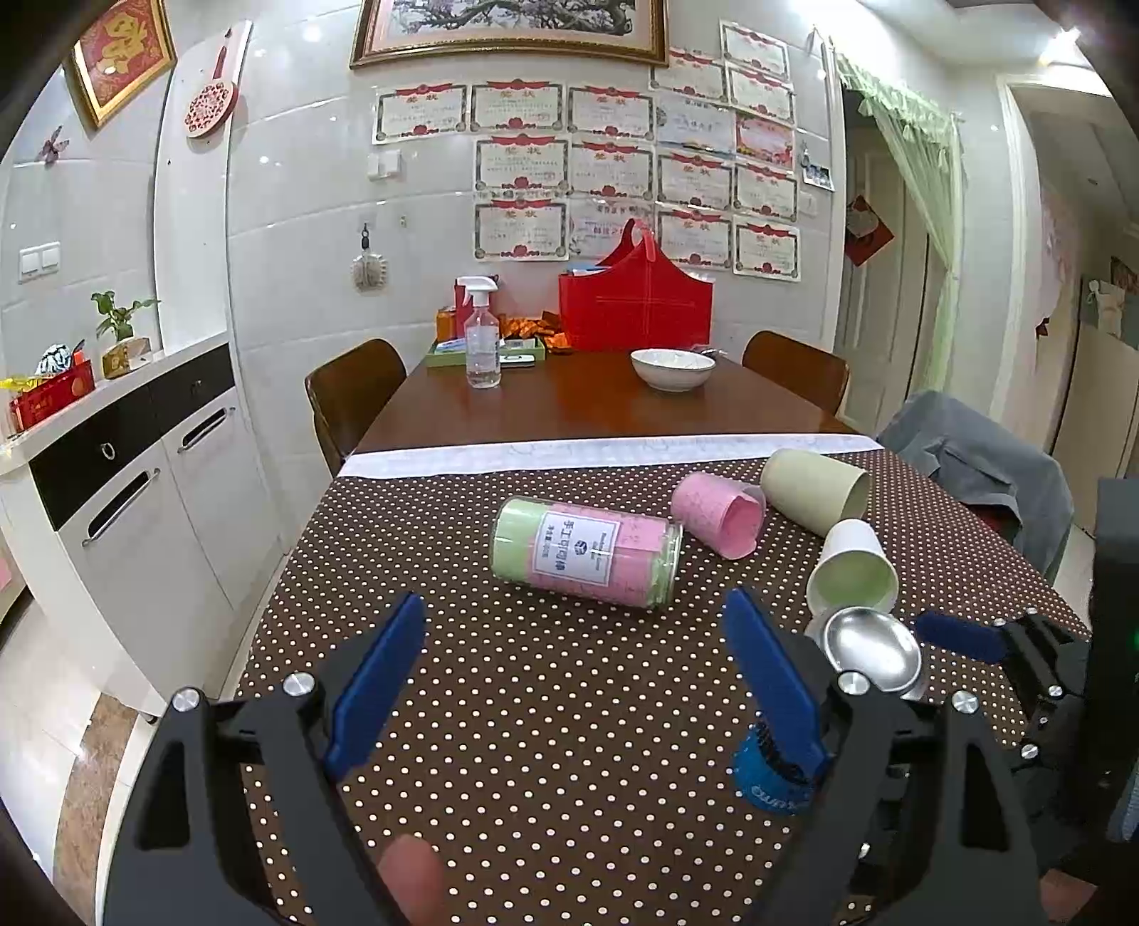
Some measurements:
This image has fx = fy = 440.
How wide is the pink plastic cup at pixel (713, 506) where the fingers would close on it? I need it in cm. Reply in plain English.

6 centimeters wide.

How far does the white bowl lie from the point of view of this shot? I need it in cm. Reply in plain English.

Looks like 78 centimeters.

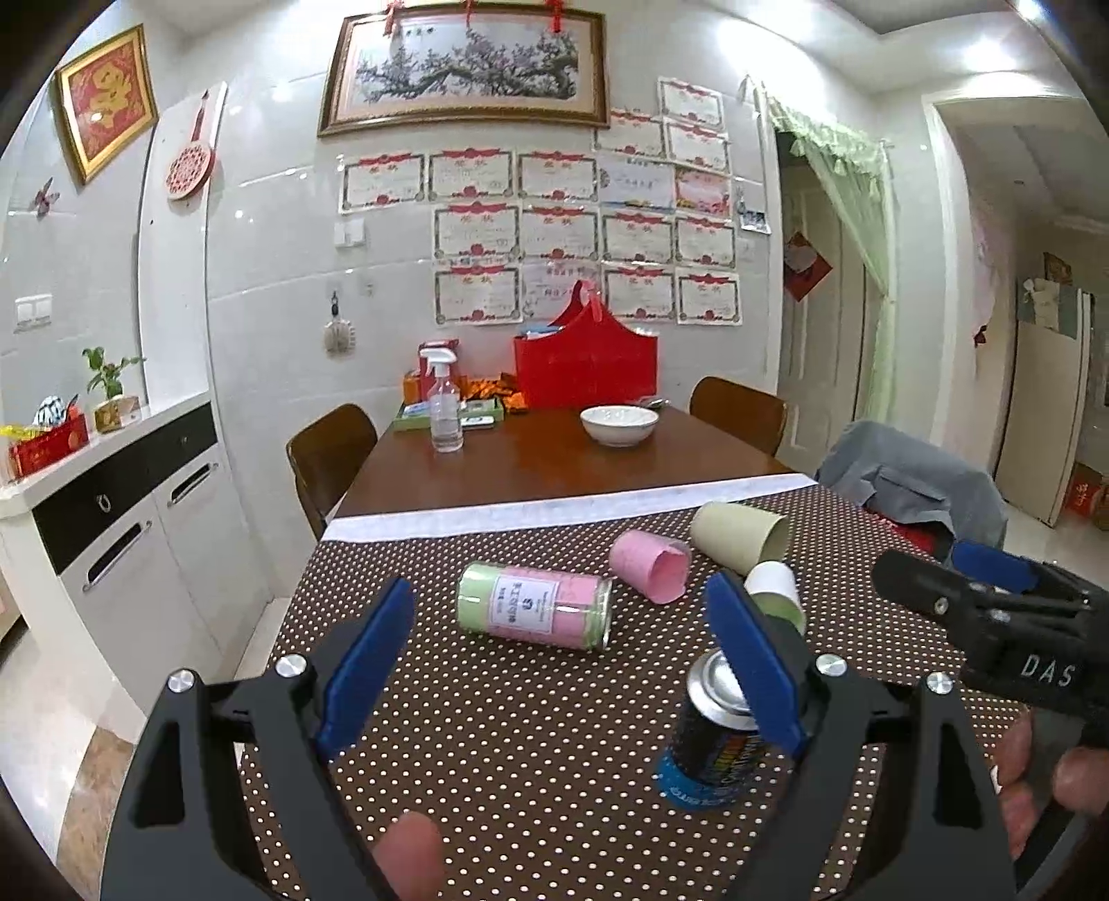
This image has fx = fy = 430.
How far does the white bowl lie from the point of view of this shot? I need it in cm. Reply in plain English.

Looks like 85 centimeters.

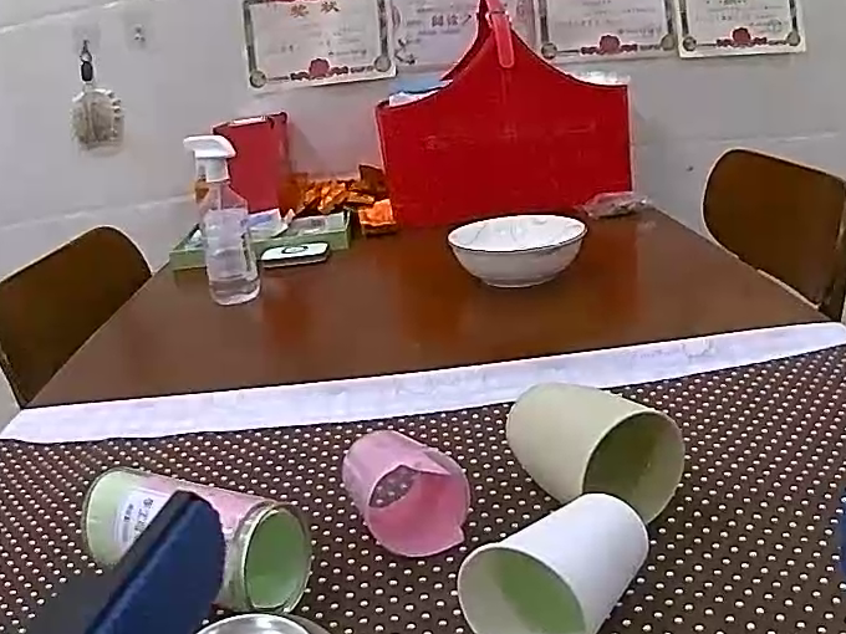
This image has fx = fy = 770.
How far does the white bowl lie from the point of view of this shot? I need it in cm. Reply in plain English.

Looks like 89 centimeters.

